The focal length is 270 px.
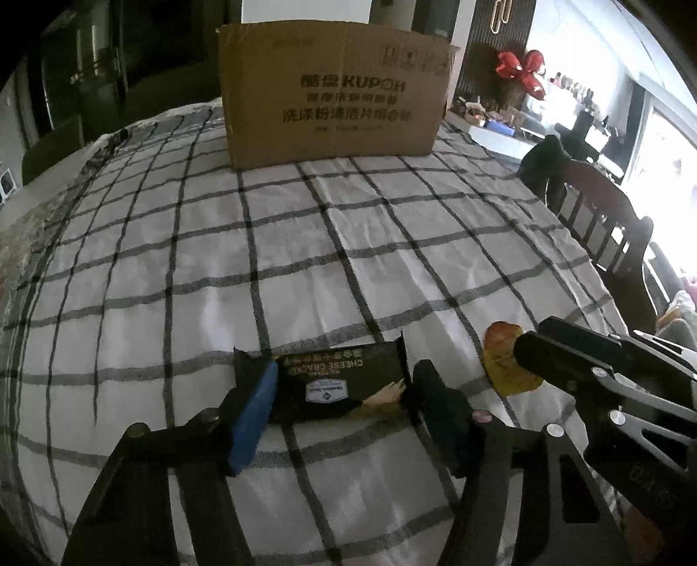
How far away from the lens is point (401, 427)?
0.374ft

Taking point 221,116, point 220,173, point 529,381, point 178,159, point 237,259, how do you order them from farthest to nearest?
point 221,116, point 178,159, point 220,173, point 237,259, point 529,381

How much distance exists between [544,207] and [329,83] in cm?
28.1

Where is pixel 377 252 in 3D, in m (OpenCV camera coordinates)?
(0.022, -0.030, 0.179)

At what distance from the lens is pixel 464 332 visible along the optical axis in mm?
147

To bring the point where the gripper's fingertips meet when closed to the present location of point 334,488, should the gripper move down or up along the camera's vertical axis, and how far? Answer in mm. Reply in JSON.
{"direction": "down", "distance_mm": 49}

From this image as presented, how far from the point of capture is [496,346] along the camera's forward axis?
128 mm

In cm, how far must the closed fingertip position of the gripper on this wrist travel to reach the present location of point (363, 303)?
3.9

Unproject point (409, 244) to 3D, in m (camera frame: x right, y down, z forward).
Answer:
(0.046, -0.038, 0.187)

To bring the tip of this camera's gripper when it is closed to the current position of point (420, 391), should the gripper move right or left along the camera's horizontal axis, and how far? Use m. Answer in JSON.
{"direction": "right", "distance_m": 0.030}

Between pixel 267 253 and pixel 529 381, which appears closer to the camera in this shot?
pixel 529 381

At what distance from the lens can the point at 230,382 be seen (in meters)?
0.119

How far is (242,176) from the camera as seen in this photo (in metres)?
0.224

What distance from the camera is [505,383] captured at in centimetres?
11.9

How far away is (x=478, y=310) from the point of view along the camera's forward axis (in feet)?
0.519

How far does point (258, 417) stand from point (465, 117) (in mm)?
2398

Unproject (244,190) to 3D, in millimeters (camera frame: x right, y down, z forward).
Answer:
(-89, -93, 210)

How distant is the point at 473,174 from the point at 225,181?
27.7 centimetres

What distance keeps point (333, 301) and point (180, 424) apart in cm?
10.8

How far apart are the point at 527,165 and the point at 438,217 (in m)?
0.344

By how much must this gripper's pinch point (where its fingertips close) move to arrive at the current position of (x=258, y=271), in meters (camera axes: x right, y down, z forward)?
(-0.054, -0.050, 0.029)

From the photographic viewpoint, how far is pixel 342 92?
190mm

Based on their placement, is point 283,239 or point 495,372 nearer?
point 495,372

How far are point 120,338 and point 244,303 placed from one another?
0.088 meters

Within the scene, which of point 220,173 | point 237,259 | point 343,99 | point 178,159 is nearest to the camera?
point 237,259

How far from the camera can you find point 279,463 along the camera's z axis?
0.100 metres
